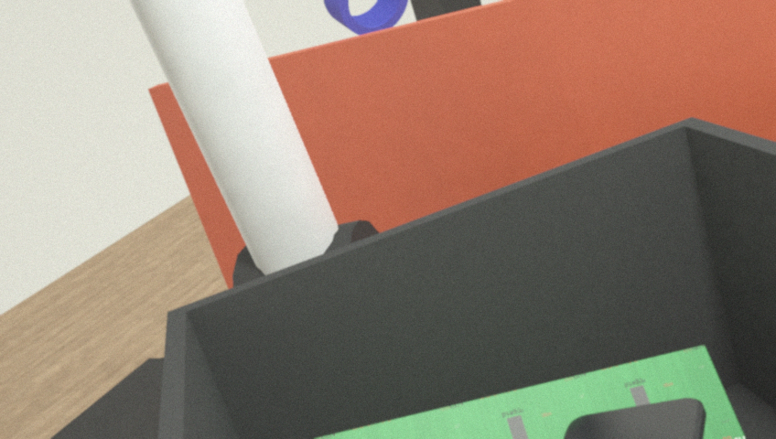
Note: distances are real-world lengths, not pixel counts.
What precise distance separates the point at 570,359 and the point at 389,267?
0.16 metres

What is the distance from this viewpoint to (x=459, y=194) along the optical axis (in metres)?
1.05

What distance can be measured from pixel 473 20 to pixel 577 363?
415 millimetres

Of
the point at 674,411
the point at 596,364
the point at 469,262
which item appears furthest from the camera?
the point at 596,364

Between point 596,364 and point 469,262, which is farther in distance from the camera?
point 596,364

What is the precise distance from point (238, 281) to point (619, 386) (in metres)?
0.41

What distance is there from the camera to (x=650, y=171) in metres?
0.66

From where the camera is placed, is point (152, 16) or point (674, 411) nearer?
point (674, 411)

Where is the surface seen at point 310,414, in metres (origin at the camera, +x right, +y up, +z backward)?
(-0.055, -0.140, -0.656)

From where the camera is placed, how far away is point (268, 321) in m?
0.63

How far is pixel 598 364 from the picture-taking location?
693 millimetres

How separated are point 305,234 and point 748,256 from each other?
0.35m

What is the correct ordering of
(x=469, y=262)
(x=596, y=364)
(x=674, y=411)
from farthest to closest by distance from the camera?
1. (x=596, y=364)
2. (x=469, y=262)
3. (x=674, y=411)

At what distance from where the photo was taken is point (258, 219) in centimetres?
77.3

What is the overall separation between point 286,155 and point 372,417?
0.758 feet

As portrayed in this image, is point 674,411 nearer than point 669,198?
Yes

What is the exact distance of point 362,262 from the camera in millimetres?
634

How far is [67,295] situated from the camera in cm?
485.2

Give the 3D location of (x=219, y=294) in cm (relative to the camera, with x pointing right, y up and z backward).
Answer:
(-11.6, -5.2, -62.8)

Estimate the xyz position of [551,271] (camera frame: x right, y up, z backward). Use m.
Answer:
(0.118, -0.037, -0.665)

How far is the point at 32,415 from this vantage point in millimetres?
3517

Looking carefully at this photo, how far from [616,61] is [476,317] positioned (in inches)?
14.42

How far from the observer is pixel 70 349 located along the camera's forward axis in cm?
406.6
